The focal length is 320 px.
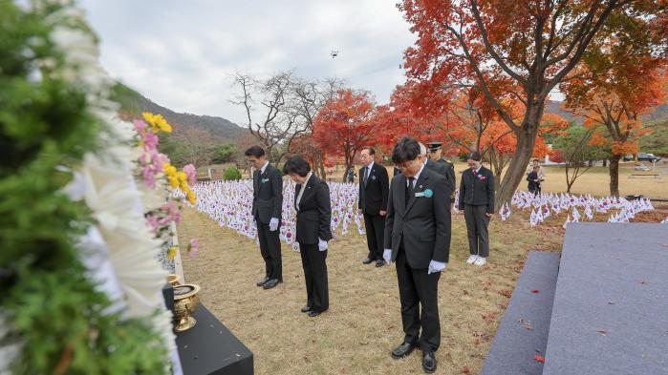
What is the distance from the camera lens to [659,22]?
7.17m

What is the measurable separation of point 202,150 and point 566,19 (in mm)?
32924

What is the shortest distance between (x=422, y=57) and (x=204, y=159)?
3117cm

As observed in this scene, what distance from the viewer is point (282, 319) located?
157 inches

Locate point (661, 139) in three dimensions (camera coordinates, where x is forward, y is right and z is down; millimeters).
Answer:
(16906, 17581, -2563)

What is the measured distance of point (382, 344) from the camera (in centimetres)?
334

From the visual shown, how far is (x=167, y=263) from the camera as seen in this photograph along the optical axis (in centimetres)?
401

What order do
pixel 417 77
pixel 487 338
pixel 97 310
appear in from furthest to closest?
pixel 417 77, pixel 487 338, pixel 97 310

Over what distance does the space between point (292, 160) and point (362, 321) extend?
2.13m

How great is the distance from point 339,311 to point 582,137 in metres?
18.1

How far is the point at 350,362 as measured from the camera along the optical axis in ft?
10.2

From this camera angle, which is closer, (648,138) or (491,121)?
(491,121)

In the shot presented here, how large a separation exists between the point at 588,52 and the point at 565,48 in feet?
3.67

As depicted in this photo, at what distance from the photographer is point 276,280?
5078mm

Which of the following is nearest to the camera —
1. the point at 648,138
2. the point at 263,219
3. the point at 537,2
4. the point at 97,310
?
the point at 97,310

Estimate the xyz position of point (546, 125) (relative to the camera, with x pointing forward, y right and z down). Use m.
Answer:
(16.53, 11.13, -3.26)

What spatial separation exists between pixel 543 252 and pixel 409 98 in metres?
6.13

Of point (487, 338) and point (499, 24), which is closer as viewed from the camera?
point (487, 338)

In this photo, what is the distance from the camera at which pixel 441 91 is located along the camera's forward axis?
956cm

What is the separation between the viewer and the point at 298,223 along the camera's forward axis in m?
3.89

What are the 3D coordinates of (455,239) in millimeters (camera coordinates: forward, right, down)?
(7332, 2823, 1223)

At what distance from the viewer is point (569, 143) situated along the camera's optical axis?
60.9 feet
